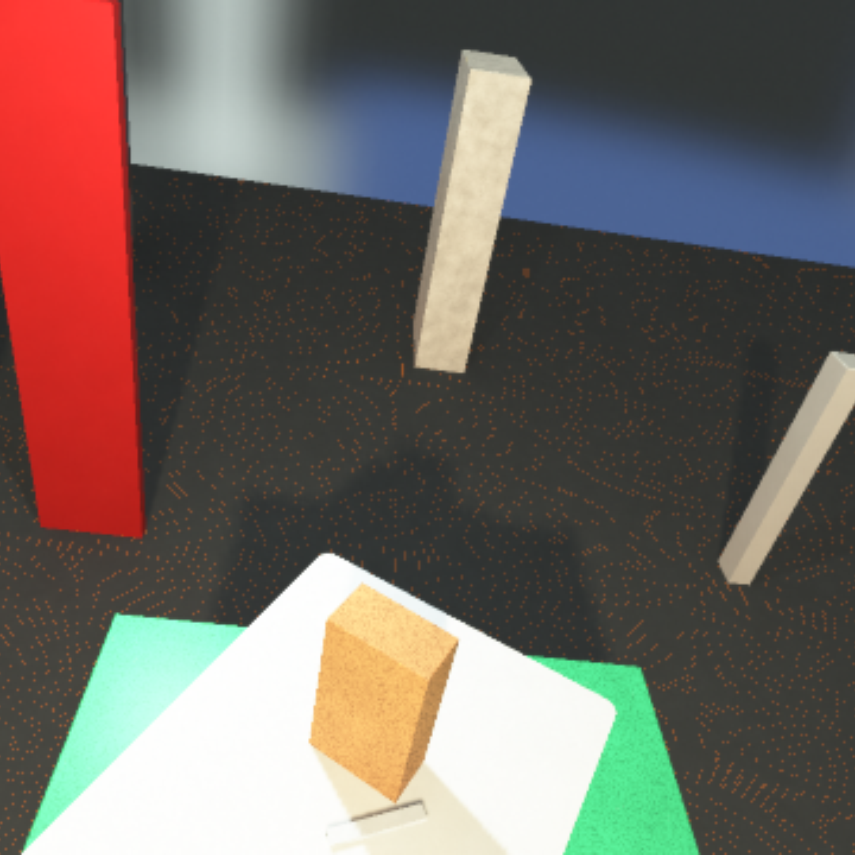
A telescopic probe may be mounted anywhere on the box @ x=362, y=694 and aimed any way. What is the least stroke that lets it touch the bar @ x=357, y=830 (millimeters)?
10 mm.
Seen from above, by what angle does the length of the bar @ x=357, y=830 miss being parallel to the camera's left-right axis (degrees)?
22°.
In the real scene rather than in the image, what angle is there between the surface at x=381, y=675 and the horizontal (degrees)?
90°.
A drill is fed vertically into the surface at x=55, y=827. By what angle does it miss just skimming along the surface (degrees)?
89°.
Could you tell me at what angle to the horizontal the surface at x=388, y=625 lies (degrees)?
0°.
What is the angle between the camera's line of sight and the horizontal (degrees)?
34°.
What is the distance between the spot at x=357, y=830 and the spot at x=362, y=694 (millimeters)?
146 mm.
